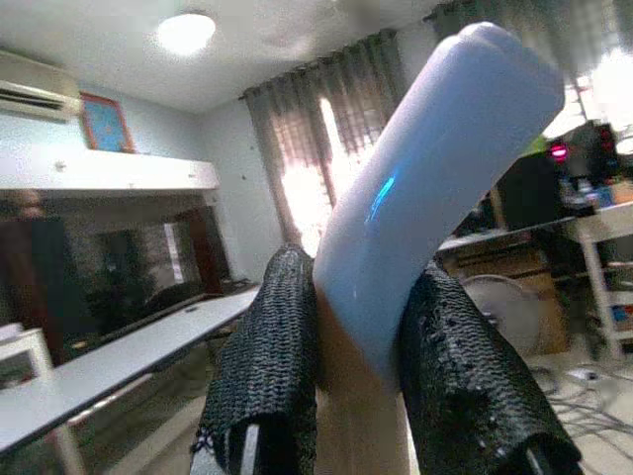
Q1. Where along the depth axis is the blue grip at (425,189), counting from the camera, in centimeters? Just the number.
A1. 7.3

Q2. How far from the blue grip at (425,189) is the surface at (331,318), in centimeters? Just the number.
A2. 3.0

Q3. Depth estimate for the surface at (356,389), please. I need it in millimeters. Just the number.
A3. 82

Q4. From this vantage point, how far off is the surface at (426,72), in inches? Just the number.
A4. 2.9

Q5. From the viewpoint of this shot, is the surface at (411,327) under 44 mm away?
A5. no

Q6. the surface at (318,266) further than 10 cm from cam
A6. no

